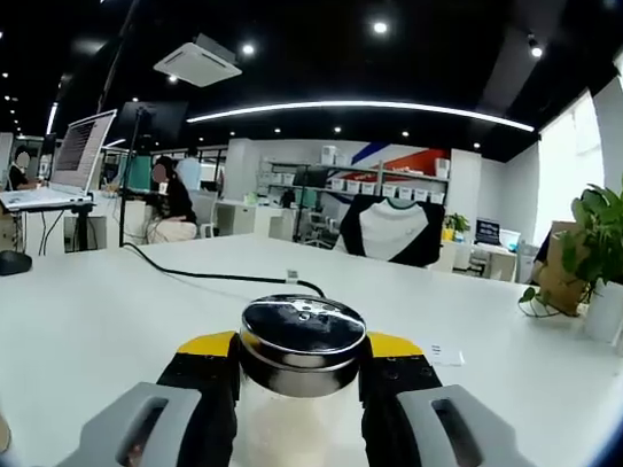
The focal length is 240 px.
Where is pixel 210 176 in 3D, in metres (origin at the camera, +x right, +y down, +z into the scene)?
(-2.246, -1.276, 4.989)

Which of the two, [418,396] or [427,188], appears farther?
[427,188]

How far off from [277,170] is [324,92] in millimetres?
2149

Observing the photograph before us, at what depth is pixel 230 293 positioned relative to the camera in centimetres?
39.5

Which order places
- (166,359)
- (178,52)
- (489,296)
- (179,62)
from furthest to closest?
(179,62)
(178,52)
(489,296)
(166,359)

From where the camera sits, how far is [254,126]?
5038 mm

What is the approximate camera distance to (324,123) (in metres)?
5.038

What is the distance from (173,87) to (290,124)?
107.90 inches

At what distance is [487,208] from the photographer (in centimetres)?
387.5

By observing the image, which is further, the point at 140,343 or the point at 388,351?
the point at 140,343

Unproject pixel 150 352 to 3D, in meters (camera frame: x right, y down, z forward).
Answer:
(-0.165, 0.127, 0.190)

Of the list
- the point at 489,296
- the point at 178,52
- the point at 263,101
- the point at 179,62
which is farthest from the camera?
the point at 263,101

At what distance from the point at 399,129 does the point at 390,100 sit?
124.3 cm

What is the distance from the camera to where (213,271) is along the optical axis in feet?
1.615

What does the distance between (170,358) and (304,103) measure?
13.347 feet

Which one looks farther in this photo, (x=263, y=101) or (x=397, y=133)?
(x=397, y=133)

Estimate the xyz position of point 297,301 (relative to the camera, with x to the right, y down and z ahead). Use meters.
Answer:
(-0.007, 0.036, 0.126)

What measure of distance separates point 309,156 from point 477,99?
3708 millimetres

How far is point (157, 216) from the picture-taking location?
195.1cm

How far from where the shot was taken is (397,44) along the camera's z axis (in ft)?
6.742

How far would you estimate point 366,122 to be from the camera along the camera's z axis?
4.709 metres

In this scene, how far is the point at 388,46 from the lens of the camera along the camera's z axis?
2.142 meters

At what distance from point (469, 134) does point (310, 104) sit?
3.282 meters
